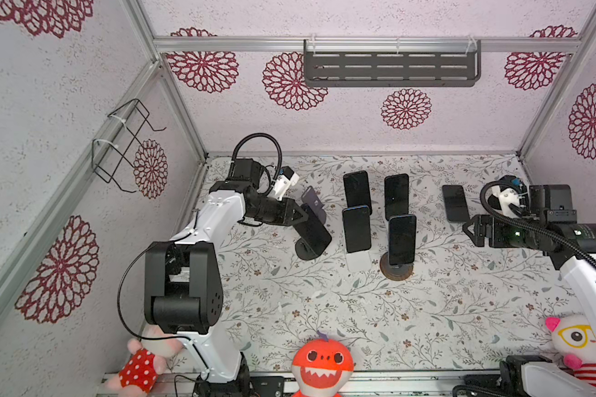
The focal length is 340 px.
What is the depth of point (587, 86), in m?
0.965
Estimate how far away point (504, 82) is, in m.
1.076
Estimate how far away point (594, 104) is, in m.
0.938
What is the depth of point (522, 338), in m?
0.837
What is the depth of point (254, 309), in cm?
88.4
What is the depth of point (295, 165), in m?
1.215
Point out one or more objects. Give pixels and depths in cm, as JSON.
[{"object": "front middle blue phone", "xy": [356, 220], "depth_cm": 88.0}, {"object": "white front middle stand", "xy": [359, 262], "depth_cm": 95.8}]
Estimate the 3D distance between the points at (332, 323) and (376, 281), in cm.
16.2
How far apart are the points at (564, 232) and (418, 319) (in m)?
0.467
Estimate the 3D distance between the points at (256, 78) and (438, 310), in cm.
85.1
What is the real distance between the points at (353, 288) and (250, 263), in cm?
30.2
